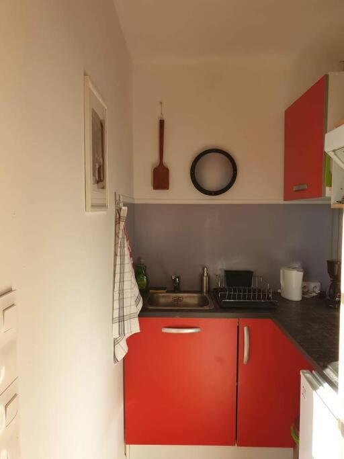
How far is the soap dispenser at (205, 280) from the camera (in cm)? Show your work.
Opposite edges: (205, 266), (205, 294)
Actual size: about 20.5 cm
Size in pixels = 294 - 266 = 28 px
Focal length: about 310 px
Depth = focal length * actual size / size in pixels = 310 * 20.5 / 28 = 227.0 cm
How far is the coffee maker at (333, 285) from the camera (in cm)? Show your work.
Opposite edges: (333, 259), (333, 305)
Actual size: about 29.8 cm
Size in pixels = 305 - 259 = 46 px
Depth = focal length * actual size / size in pixels = 310 * 29.8 / 46 = 200.8 cm
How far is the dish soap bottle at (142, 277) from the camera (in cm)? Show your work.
Opposite edges: (138, 258), (144, 294)
Actual size: about 25.9 cm
Size in pixels = sqrt((144 - 138)^2 + (294 - 258)^2) = 36 px
Depth = focal length * actual size / size in pixels = 310 * 25.9 / 36 = 223.0 cm
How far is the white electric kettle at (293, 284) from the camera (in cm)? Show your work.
Opposite edges: (291, 267), (291, 301)
Actual size: about 22.2 cm
Size in pixels = 301 - 267 = 34 px
Depth = focal length * actual size / size in pixels = 310 * 22.2 / 34 = 202.4 cm
